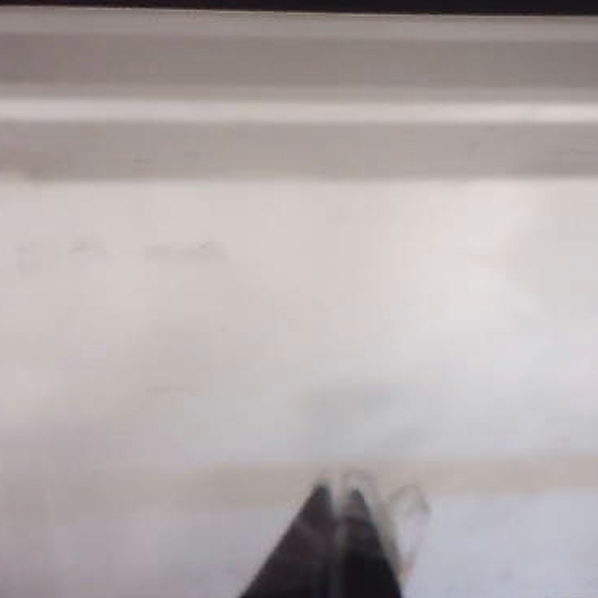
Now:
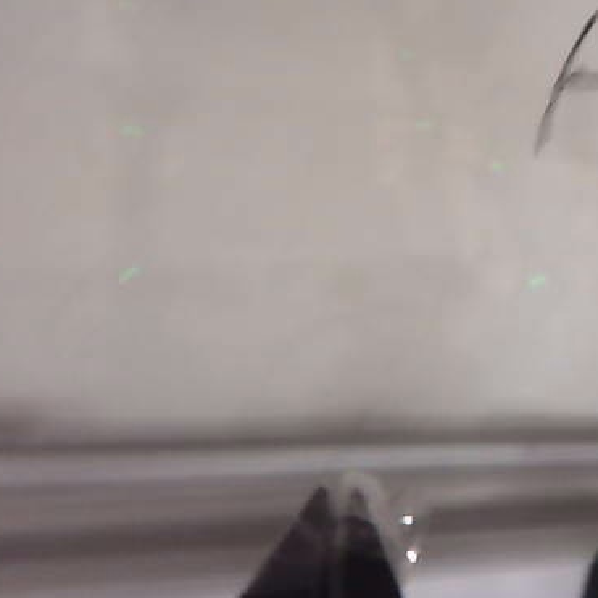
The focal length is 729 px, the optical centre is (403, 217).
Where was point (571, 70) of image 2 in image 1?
out of view
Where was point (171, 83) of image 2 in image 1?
out of view
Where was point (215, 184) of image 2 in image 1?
out of view
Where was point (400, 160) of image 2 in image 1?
out of view
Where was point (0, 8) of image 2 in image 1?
out of view
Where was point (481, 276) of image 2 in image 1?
out of view
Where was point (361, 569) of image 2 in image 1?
on the gripper
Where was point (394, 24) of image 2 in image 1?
out of view
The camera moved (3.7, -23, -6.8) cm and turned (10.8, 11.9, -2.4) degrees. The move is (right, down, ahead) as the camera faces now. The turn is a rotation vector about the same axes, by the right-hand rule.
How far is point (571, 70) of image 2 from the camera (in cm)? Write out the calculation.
In image 1: out of view, so can't triangulate
Estimated depth: about 42.2 cm
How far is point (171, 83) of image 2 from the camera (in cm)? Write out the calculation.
In image 1: out of view, so can't triangulate
Estimated depth: about 36.9 cm
